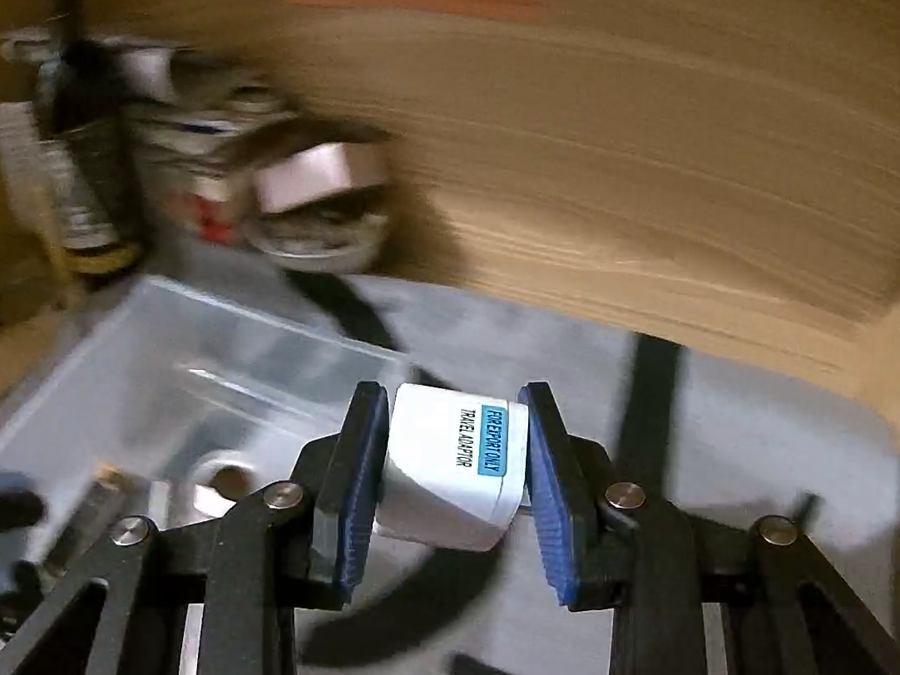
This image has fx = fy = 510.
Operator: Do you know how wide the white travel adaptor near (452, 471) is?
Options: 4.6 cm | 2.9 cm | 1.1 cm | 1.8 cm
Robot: 2.9 cm
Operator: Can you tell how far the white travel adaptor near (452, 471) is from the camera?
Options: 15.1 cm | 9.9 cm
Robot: 9.9 cm
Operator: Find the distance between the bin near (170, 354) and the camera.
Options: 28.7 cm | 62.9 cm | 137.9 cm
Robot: 28.7 cm
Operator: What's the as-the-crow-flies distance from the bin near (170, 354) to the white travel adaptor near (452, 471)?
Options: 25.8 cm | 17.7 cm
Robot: 25.8 cm
